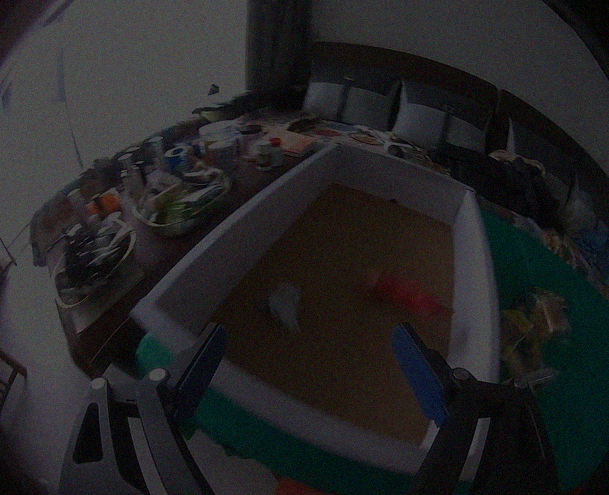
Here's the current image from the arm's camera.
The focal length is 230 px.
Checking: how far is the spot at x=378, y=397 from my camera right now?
21.2 centimeters
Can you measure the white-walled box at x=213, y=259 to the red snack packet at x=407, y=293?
23.9 centimeters
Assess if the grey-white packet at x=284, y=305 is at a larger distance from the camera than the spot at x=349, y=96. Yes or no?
no
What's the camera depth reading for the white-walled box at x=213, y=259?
24.2 centimeters
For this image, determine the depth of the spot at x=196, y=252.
22.0 centimeters
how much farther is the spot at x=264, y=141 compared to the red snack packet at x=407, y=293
38.0 centimeters
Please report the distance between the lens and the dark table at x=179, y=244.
45.5 centimeters
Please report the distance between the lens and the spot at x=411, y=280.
33.0 centimeters
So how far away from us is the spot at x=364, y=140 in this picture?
99.3 centimeters
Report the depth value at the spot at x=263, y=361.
23.2 centimeters
